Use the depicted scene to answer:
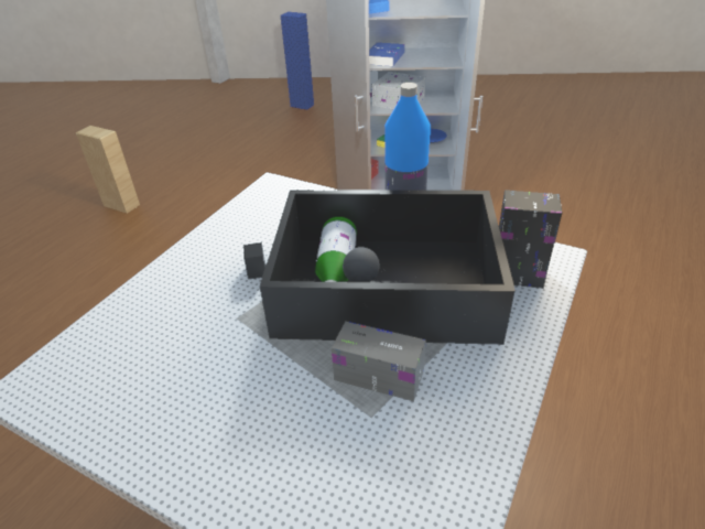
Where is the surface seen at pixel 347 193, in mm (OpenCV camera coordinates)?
(-10, -142, 1063)

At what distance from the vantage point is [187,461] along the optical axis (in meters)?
0.746

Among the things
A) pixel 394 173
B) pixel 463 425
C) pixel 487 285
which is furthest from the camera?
pixel 394 173

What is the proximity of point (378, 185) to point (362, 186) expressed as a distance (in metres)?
0.292

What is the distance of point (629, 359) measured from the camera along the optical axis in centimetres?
170.1

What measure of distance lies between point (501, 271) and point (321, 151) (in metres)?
2.197

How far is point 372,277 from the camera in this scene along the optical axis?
0.948 metres

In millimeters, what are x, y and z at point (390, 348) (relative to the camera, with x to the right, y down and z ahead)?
(57, 126, 795)

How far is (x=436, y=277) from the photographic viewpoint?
103.2 cm

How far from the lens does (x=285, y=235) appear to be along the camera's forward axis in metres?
0.985

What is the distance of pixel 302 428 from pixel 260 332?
216mm

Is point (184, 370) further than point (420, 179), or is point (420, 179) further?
point (420, 179)

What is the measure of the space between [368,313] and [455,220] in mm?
330

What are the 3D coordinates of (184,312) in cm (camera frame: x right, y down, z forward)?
(-31.1, 8.9, 98.5)

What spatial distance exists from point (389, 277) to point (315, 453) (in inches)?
15.60

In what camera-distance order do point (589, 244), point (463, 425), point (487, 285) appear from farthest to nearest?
1. point (589, 244)
2. point (487, 285)
3. point (463, 425)

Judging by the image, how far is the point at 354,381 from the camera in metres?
0.831

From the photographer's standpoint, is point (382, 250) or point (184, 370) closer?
point (184, 370)

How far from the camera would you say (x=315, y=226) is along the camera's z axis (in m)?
1.118

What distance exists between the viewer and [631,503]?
4.399 feet

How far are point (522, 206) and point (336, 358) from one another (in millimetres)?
412

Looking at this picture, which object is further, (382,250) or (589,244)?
(589,244)

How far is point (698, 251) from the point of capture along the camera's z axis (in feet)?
6.948
